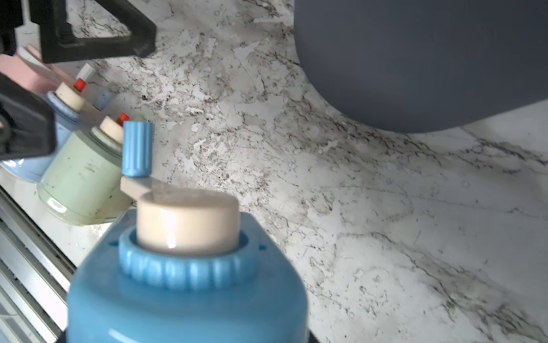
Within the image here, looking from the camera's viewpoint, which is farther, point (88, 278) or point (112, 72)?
point (112, 72)

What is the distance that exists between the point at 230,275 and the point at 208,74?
10.90 inches

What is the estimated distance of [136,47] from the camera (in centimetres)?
16.5

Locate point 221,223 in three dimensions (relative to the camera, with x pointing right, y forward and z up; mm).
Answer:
(-13, 77, -11)

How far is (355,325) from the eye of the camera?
304 millimetres

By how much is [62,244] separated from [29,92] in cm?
27.5

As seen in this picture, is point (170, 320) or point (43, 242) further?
point (43, 242)

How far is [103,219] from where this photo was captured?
26.4 cm

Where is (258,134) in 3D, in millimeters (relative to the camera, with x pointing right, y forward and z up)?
(-18, 317, 33)

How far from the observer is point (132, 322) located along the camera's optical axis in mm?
62

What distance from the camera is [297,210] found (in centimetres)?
31.1

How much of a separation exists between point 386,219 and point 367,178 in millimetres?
35

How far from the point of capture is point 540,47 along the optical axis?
0.474 feet

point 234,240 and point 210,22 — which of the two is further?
point 210,22

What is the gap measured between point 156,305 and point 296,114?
0.27 meters

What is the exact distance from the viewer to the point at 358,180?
0.32 meters

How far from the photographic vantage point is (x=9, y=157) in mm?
85

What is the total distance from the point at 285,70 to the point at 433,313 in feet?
0.73

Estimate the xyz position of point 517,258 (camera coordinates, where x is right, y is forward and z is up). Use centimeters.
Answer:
(17.8, 31.3, -6.1)

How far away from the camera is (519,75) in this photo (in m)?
0.17

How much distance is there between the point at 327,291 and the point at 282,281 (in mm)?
238
